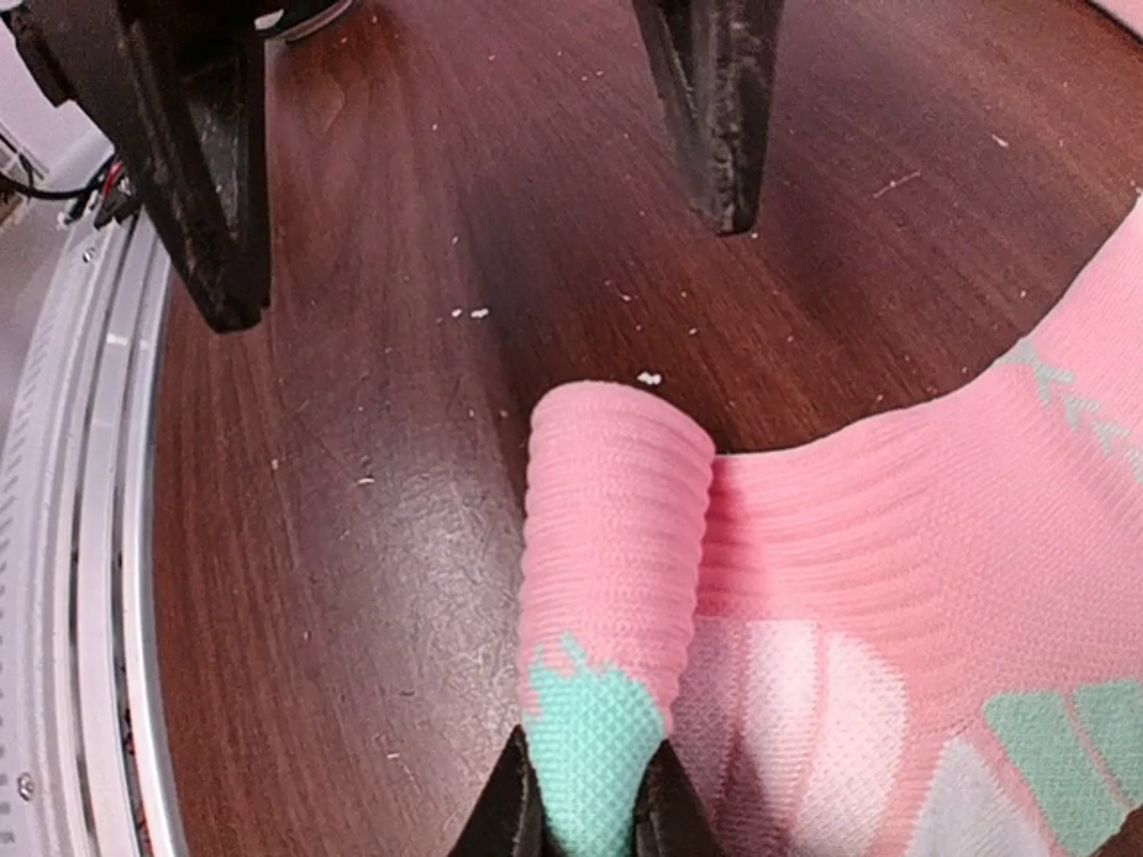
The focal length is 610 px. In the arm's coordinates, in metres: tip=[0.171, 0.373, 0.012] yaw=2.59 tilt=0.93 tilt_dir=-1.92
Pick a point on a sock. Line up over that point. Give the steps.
Sock: at (911, 679)
Going straight down, the gripper lands at: (590, 749)
Gap right in the image ≈ 0.053 m
Gap up in the image ≈ 0.007 m
Image right, in the arm's axes = (cos(yaw), sin(yaw)) = (cos(2.59), sin(2.59)) = (-0.852, 0.524)
Image up, in the arm's axes = (-sin(yaw), cos(yaw)) = (-0.524, -0.852)
Move = gap right * image right + gap up * image up = 0.053 * (-0.852, 0.524) + 0.007 * (-0.524, -0.852) = (-0.049, 0.022) m
New position = tip + move = (0.171, 0.373) + (-0.049, 0.022) = (0.122, 0.395) m
Length of the move = sqrt((-0.049)^2 + 0.022^2) = 0.054 m
Already lined up (within 0.02 m)? 0.054 >= 0.02, so no
